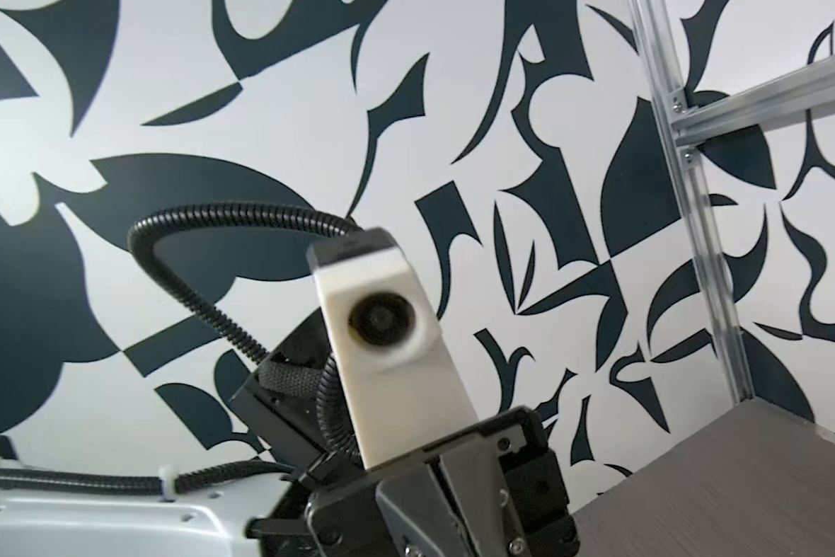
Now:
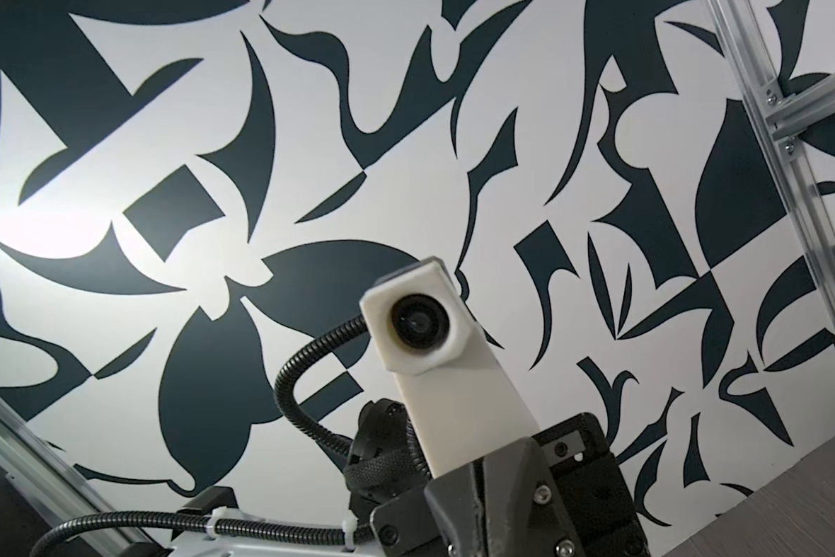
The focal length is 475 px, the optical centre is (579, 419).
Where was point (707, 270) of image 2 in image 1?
[608, 258]
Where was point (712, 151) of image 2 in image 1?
[620, 145]
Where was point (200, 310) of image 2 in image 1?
out of view
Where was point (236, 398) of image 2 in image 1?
[40, 325]
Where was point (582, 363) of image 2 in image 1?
[479, 334]
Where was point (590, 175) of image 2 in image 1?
[501, 142]
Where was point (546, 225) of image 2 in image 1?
[451, 185]
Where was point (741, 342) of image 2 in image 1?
[633, 332]
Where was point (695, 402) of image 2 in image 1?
[586, 384]
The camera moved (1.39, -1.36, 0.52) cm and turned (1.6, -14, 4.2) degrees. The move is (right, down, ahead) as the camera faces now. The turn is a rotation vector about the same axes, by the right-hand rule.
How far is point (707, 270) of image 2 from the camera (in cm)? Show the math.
Match in image 1: (608, 258)
Lens distortion: small, but non-square pixels can throw off triangulation
Depth by eye ≈ 67.8 cm
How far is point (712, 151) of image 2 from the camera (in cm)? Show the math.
Match in image 1: (620, 145)
Lens distortion: small, but non-square pixels can throw off triangulation
Depth by eye ≈ 63.5 cm
